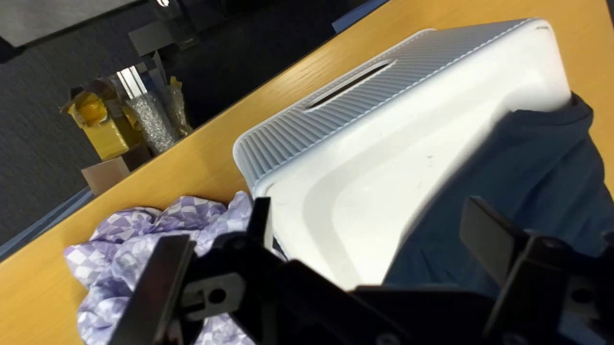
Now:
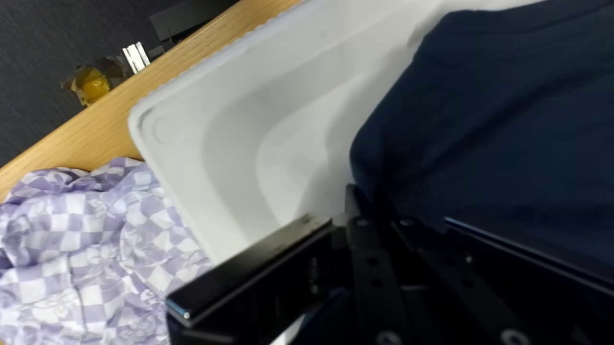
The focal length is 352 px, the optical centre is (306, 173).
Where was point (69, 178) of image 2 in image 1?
[148, 217]
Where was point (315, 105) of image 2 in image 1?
[374, 175]
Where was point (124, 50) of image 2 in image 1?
[119, 73]
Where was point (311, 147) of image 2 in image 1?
[370, 202]
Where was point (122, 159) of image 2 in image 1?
[190, 198]
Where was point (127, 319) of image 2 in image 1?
[218, 325]
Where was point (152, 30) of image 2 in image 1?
[127, 44]
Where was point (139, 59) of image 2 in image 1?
[134, 83]
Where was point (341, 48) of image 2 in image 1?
[391, 140]
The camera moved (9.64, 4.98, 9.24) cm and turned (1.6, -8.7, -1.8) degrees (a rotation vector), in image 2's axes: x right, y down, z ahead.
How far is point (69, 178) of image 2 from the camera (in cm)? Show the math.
In image 1: (148, 217)
Lens distortion: small
Without the rotation = (148, 217) rotated by (-1.6, 8.7, 1.8) degrees = (207, 220)
Disparity in x = 207 - 69 = 138 px
Pixels from centre = 207 - 306 = -99 px
Depth = (focal length × move right - pixels from centre × move ahead) / disparity = (352 × 9.64 - (-99) × 9.24) / 138 = (3393.28 - (-914.76)) / 138 = 4308.04 / 138 = 31.2 cm
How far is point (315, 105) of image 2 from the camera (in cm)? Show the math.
In image 1: (374, 175)
Lens distortion: small
Without the rotation = (374, 175) rotated by (-1.6, 8.7, 1.8) degrees = (431, 188)
Disparity in x = 431 - 315 = 116 px
Pixels from centre = 431 - 306 = 125 px
Depth = (focal length × move right - pixels from centre × move ahead) / disparity = (352 × 9.64 - 125 × 9.24) / 116 = (3393.28 - 1155) / 116 = 2238.28 / 116 = 19.3 cm
